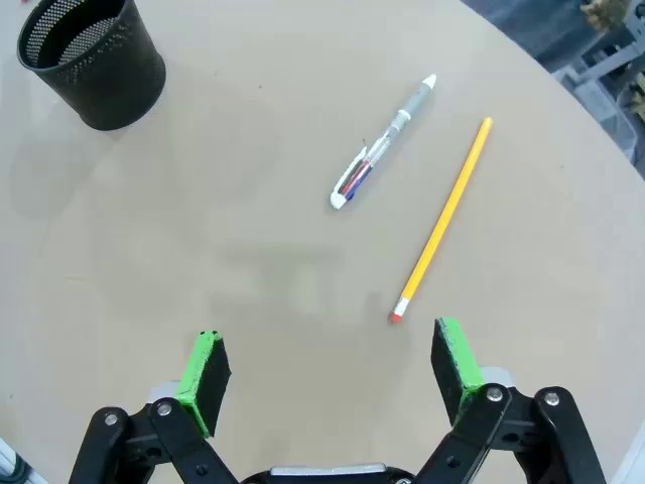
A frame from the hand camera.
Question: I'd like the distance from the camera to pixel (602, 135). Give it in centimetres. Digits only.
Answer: 30.4

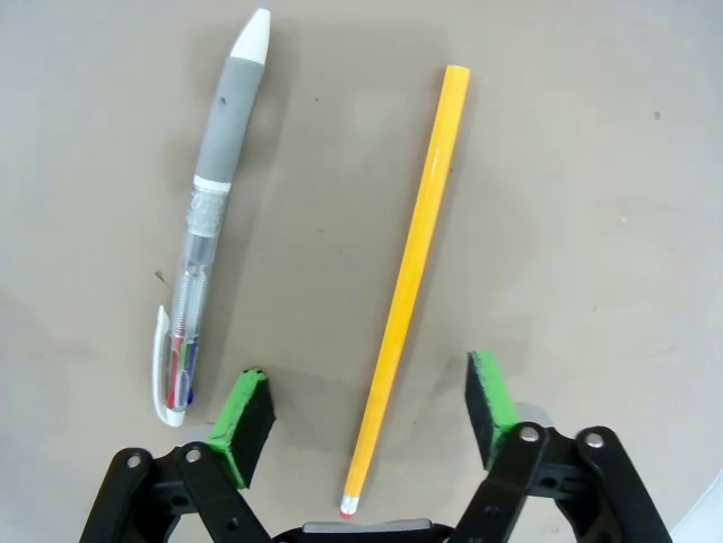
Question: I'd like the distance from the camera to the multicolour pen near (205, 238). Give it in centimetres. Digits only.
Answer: 11.4

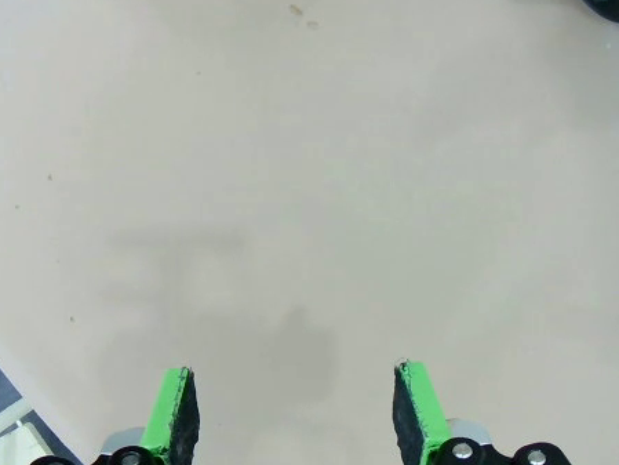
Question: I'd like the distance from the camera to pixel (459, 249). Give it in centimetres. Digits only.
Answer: 30.4

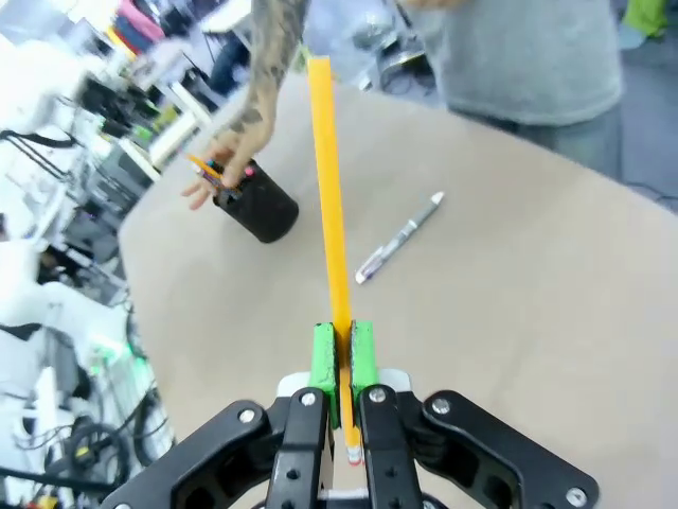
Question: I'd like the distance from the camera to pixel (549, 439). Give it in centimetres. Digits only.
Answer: 26.3

